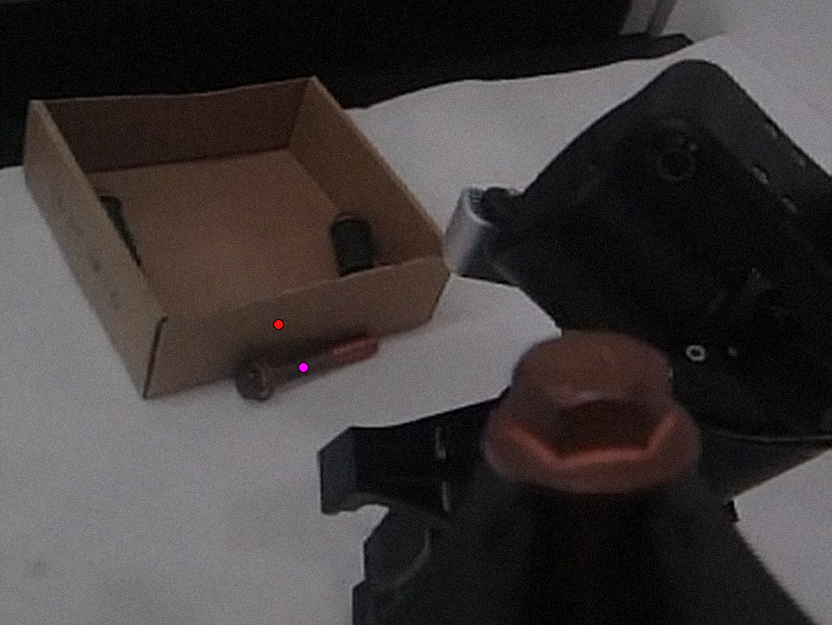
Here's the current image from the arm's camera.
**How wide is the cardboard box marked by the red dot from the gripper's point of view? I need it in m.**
0.165

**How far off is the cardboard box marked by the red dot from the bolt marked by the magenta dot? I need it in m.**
0.029

